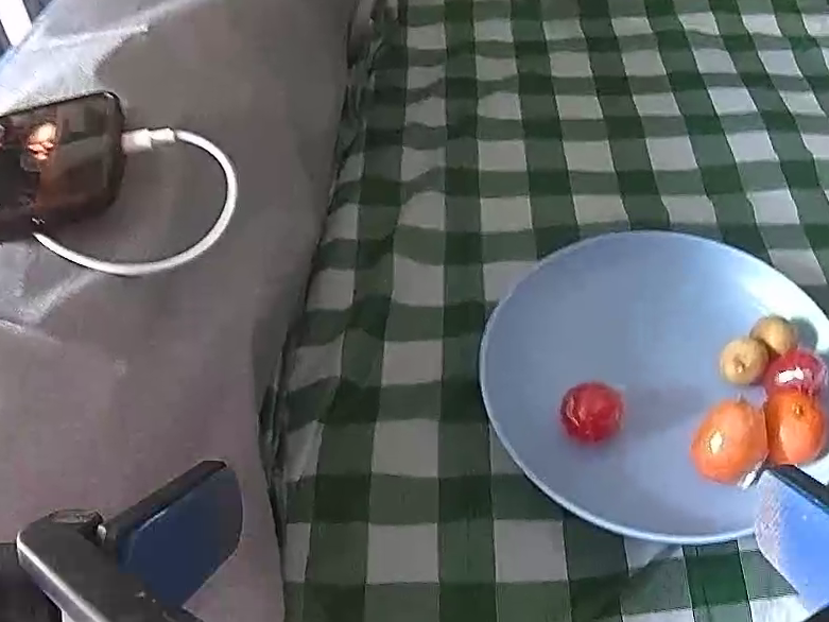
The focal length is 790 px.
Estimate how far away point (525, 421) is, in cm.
37.5
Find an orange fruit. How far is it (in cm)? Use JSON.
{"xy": [728, 445], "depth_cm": 34.6}
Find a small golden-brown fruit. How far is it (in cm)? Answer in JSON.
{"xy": [746, 359], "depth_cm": 39.1}
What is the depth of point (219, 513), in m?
0.12
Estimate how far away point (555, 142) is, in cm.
54.8
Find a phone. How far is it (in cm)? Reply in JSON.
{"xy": [9, 177], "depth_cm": 27.6}
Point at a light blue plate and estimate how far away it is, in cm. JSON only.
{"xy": [634, 311], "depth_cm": 43.5}
